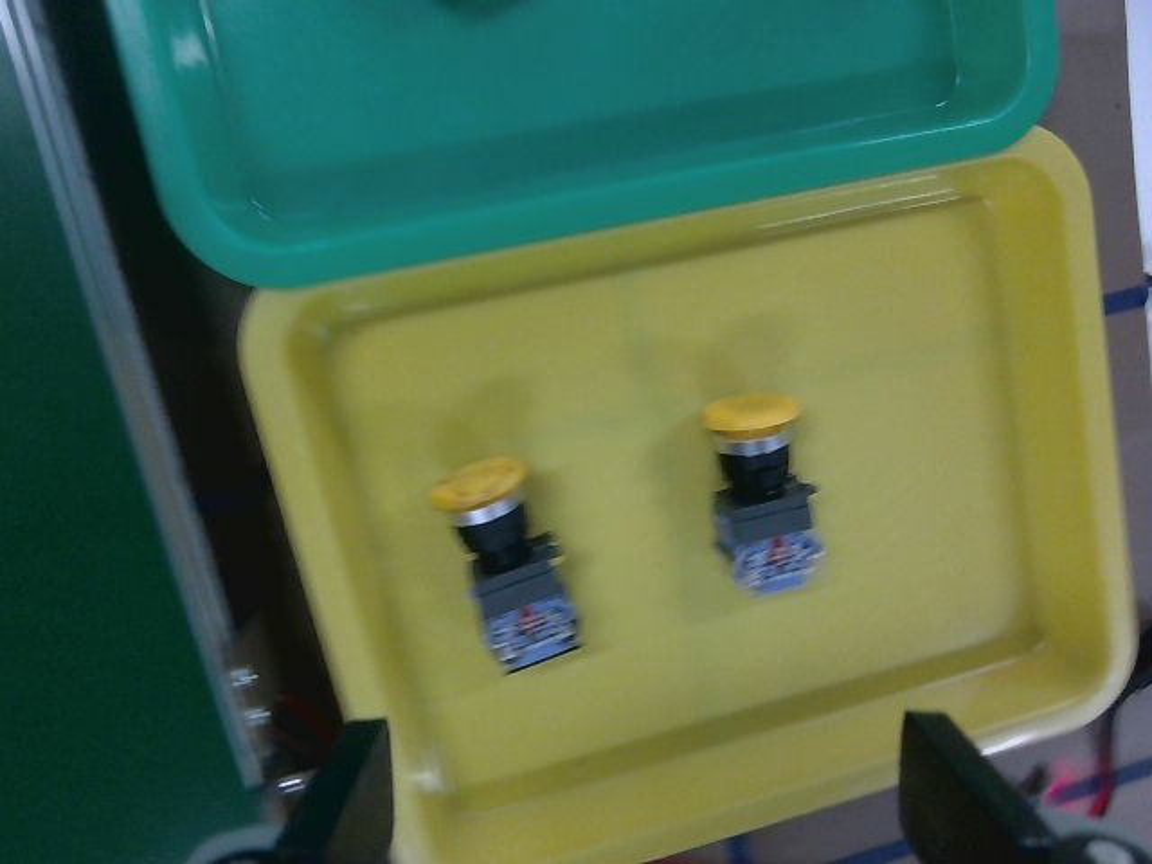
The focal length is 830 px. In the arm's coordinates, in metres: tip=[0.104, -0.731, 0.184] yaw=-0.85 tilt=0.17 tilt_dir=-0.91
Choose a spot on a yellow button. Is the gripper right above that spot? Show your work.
Yellow button: at (486, 481)
Spot straight below the gripper: (543, 545)
Gap right in the picture ≈ -0.021 m
Gap up in the picture ≈ 0.026 m
Picture right, in the arm's axes = (cos(yaw), sin(yaw)) = (cos(-0.85), sin(-0.85)) = (0.660, -0.751)
Picture up, in the arm's axes = (-sin(yaw), cos(yaw)) = (0.751, 0.660)
Move = gap right × picture right + gap up × picture up = -0.021 × (0.660, -0.751) + 0.026 × (0.751, 0.660) = (0.006, 0.033) m
New position = tip + move = (0.104, -0.731) + (0.006, 0.033) = (0.110, -0.698) m
Distance to move = √(0.006² + 0.033²) = 0.034 m
Lined up (within 0.02 m)? 0.034 ≥ 0.02, so no
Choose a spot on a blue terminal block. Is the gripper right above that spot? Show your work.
Blue terminal block: at (530, 620)
Spot straight below the gripper: (543, 545)
Gap right in the picture ≈ -0.006 m
Gap up in the picture ≈ -0.027 m
Picture right, in the arm's axes = (cos(yaw), sin(yaw)) = (cos(-0.85), sin(-0.85)) = (0.660, -0.751)
Picture up, in the arm's axes = (-sin(yaw), cos(yaw)) = (0.751, 0.660)
Move = gap right × picture right + gap up × picture up = -0.006 × (0.660, -0.751) + (-0.027) × (0.751, 0.660) = (-0.024, -0.013) m
New position = tip + move = (0.104, -0.731) + (-0.024, -0.013) = (0.080, -0.744) m
Distance to move = √((-0.024)² + (-0.013)²) = 0.027 m
Lined up (within 0.02 m)? 0.027 ≥ 0.02, so no
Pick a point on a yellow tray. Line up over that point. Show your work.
Yellow tray: at (922, 305)
Spot straight below the gripper: (543, 545)
Gap right in the picture ≈ 0.161 m
Gap up in the picture ≈ 0.090 m
Picture right, in the arm's axes = (cos(yaw), sin(yaw)) = (cos(-0.85), sin(-0.85)) = (0.660, -0.751)
Picture up, in the arm's axes = (-sin(yaw), cos(yaw)) = (0.751, 0.660)
Move = gap right × picture right + gap up × picture up = 0.161 × (0.660, -0.751) + 0.090 × (0.751, 0.660) = (0.174, -0.062) m
New position = tip + move = (0.104, -0.731) + (0.174, -0.062) = (0.278, -0.793) m
Distance to move = √(0.174² + (-0.062)²) = 0.185 m
Lined up before moving (within 0.02 m)? 0.185 ≥ 0.02, so no
